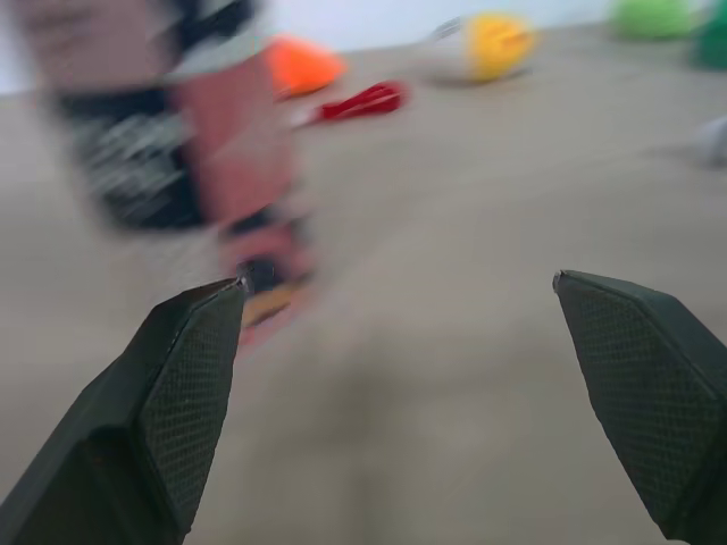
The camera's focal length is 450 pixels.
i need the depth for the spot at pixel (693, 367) 0.061 m
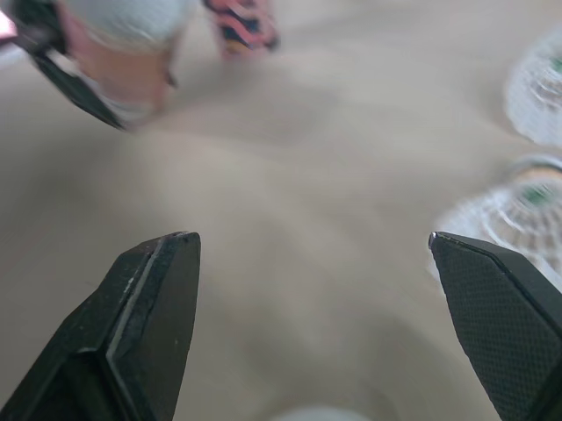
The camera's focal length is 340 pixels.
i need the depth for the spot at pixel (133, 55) 0.209 m
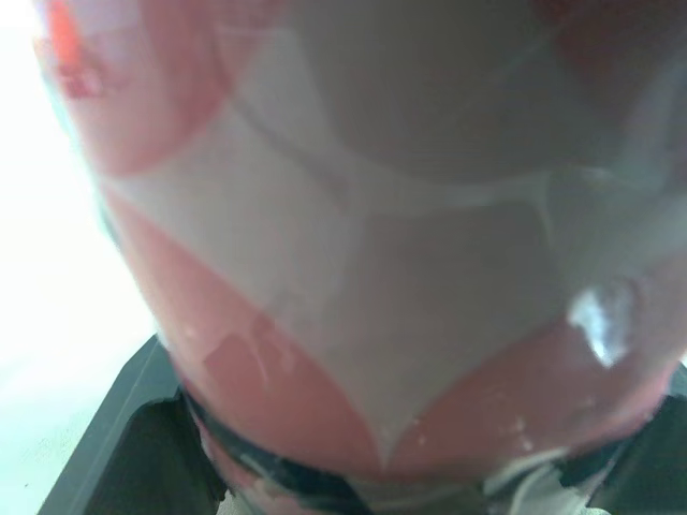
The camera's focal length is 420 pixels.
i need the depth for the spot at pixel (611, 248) 0.062 m
